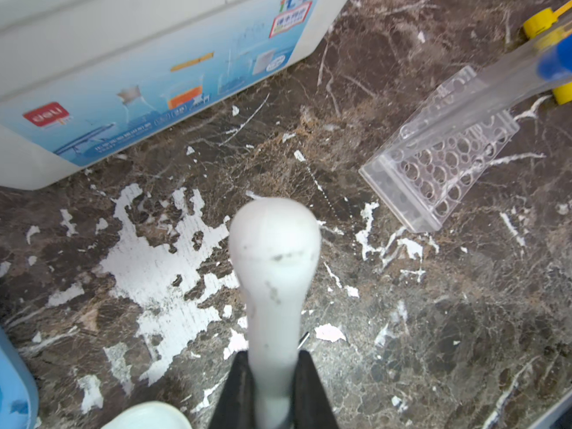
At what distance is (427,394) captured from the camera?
0.268 m

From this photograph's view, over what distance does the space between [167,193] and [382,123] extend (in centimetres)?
21.0

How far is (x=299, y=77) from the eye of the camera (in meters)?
0.271

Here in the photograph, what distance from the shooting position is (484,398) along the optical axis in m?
0.282

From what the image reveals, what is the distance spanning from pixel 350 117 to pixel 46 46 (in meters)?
0.237

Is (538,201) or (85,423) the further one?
(538,201)

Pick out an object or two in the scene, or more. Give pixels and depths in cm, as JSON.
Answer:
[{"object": "pestle", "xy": [274, 247], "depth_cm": 7.1}]

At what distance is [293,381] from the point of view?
8.6 cm

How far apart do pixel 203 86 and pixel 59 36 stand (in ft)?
0.345

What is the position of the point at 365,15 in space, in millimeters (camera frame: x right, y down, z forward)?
(81, -192, 297)

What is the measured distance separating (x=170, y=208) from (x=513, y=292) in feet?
1.092

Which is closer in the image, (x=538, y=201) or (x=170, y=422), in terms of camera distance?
(x=170, y=422)

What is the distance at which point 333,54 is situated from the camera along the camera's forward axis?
0.283 metres

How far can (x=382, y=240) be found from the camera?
0.898ft

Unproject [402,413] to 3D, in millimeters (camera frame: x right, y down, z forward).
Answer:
(98, 158, 261)

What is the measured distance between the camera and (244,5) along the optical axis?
13.4cm

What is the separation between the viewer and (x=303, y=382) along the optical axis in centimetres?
8.0

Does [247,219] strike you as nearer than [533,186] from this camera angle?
Yes
